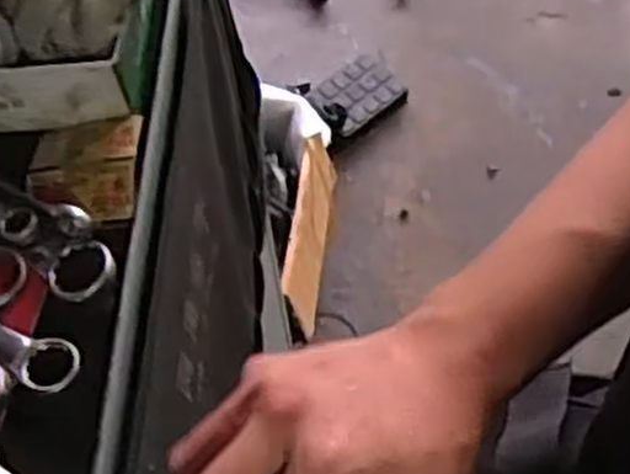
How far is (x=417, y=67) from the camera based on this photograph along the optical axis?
5.887ft

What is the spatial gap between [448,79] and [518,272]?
4.786 feet

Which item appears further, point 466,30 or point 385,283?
point 466,30

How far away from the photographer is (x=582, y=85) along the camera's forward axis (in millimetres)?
1787

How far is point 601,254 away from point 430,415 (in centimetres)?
9.6

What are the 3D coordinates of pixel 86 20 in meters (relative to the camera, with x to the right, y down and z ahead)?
(-0.119, -0.113, 0.513)

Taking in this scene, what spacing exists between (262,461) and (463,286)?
0.111 metres

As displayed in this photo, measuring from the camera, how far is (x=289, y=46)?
1.900 meters

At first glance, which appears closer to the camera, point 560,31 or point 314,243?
point 314,243

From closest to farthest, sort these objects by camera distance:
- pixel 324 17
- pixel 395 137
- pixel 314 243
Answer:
pixel 314 243 < pixel 395 137 < pixel 324 17

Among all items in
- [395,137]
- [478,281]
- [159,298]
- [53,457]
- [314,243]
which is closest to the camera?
[478,281]

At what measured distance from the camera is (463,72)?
180.7 centimetres

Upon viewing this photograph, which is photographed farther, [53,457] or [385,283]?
[385,283]

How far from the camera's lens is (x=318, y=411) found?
0.330m

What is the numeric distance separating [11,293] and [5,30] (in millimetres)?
141

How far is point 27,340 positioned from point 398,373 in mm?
205

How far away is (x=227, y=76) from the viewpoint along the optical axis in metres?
0.637

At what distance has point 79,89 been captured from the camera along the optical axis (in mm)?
519

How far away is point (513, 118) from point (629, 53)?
278mm

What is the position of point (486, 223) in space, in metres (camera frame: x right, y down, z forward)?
(0.297, -0.023, 1.667)

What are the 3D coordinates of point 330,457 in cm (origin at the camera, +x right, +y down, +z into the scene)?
(0.5, 7.3, 31.7)

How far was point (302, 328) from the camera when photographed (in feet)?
4.750

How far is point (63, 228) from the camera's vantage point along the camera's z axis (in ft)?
1.620
